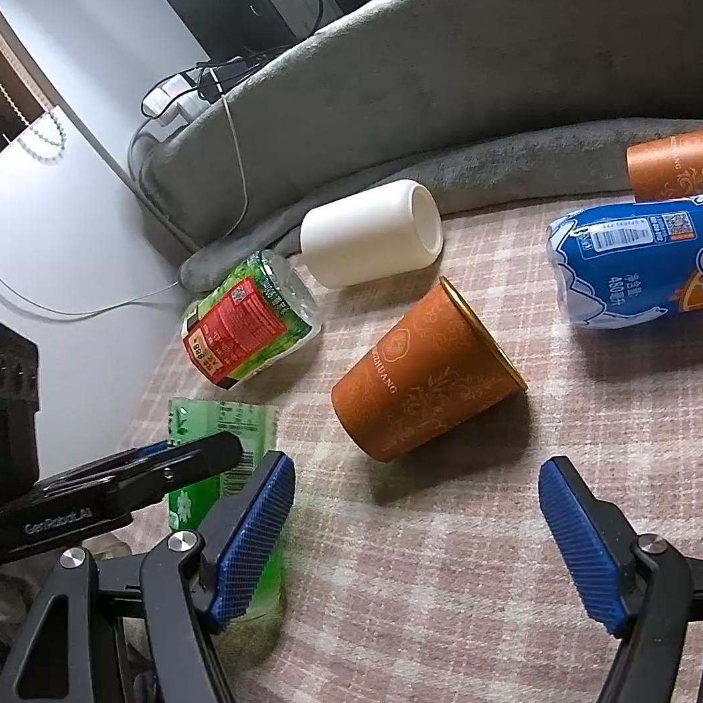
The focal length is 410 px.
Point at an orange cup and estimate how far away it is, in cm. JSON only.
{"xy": [438, 367], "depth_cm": 18.3}
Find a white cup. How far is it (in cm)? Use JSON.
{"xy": [379, 232], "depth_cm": 28.4}
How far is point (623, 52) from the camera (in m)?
0.210
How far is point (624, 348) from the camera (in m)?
0.203
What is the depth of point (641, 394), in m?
0.184
